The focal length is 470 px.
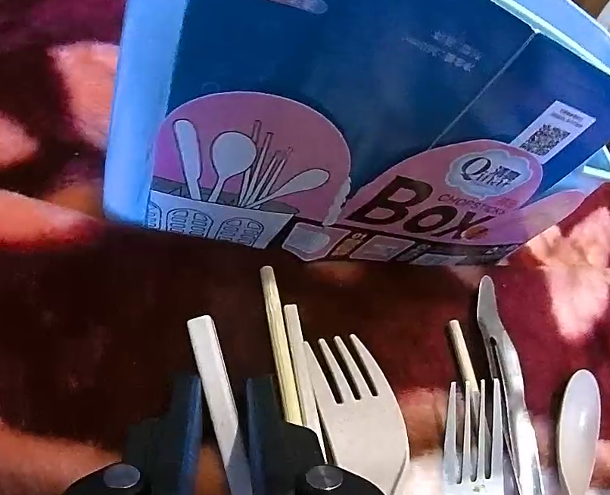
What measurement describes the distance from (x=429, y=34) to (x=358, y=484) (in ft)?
0.279

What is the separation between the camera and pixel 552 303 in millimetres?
205

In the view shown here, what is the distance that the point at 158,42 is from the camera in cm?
8.8

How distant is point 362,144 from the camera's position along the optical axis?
0.111 metres

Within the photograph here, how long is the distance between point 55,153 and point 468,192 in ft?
0.484

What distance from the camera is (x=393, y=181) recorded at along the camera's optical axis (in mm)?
125

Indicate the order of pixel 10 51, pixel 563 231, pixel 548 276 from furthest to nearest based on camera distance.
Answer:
pixel 563 231, pixel 548 276, pixel 10 51

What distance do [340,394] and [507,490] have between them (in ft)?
0.249

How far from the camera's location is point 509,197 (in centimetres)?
14.0

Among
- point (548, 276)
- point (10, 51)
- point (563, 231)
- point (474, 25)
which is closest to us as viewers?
point (474, 25)

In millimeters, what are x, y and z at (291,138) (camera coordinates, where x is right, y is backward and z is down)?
(-3, -109, -26)

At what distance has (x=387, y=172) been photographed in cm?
12.1

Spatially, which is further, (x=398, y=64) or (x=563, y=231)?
(x=563, y=231)

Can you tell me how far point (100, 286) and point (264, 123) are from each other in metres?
0.066

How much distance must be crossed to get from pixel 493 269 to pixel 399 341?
7.5cm

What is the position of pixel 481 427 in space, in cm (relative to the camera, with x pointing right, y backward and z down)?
(6.1, -14.0, 5.8)

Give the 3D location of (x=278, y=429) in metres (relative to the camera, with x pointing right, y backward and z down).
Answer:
(-0.005, -0.093, 0.038)

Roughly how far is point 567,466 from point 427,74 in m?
0.150

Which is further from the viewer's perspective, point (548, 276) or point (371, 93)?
point (548, 276)

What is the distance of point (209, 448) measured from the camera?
4.38 inches

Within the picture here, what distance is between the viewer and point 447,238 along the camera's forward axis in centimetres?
16.5

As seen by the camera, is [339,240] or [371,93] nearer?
[371,93]

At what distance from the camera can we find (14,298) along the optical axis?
0.110 m
